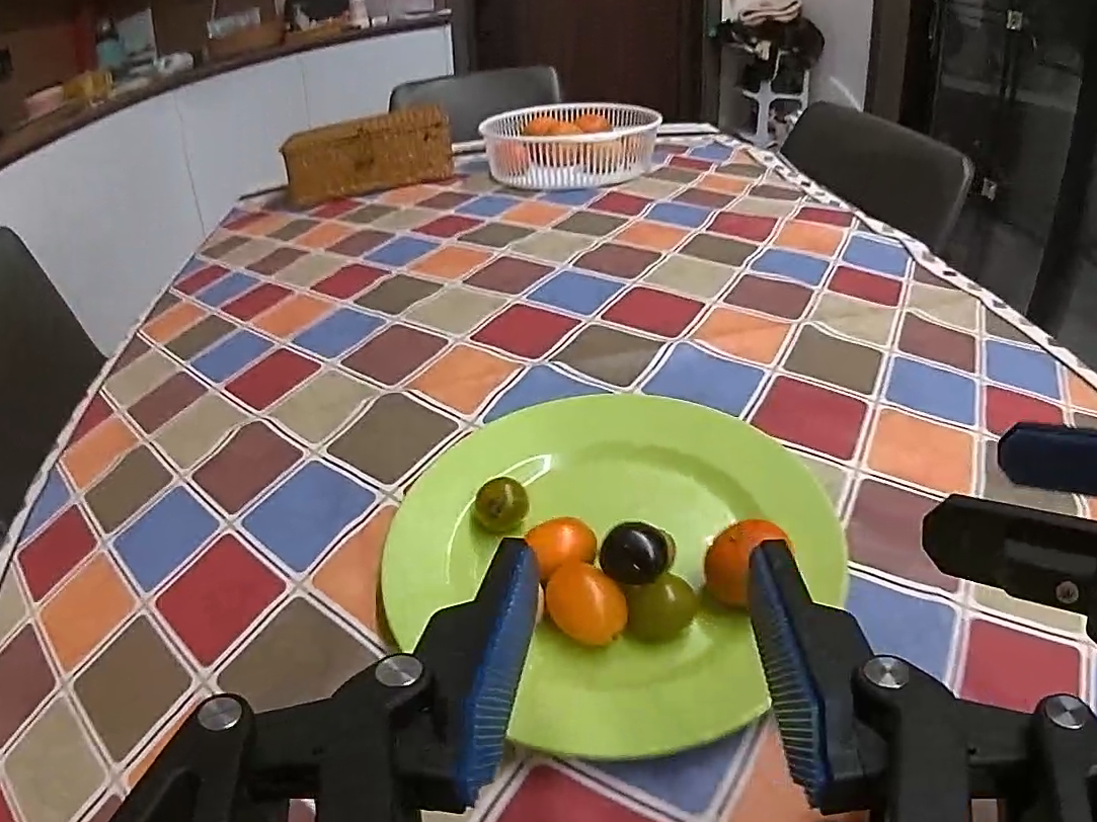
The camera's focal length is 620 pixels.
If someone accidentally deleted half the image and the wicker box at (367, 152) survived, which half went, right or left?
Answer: right
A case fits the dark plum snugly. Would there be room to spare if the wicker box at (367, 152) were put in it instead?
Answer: no
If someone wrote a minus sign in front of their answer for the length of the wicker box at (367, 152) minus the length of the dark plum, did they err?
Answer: yes
